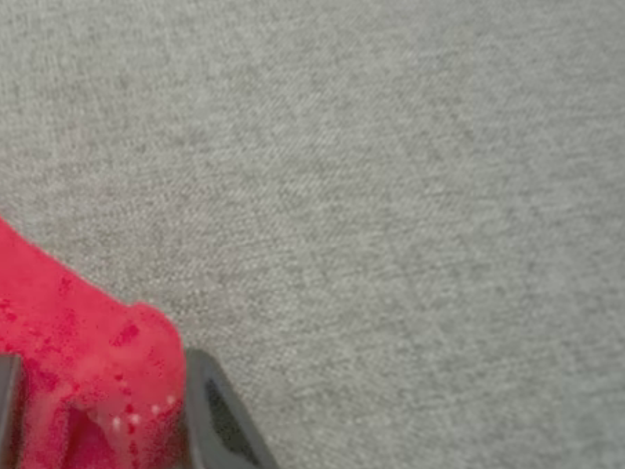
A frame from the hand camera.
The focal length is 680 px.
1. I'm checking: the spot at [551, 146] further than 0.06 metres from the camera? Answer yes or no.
Yes.
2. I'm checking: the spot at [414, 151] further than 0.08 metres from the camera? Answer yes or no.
Yes.
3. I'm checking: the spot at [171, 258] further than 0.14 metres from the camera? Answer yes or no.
No.
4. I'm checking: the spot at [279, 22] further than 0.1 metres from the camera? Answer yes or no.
Yes.
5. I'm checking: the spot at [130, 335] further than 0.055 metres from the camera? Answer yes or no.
Yes.
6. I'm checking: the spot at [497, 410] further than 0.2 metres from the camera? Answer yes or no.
No.
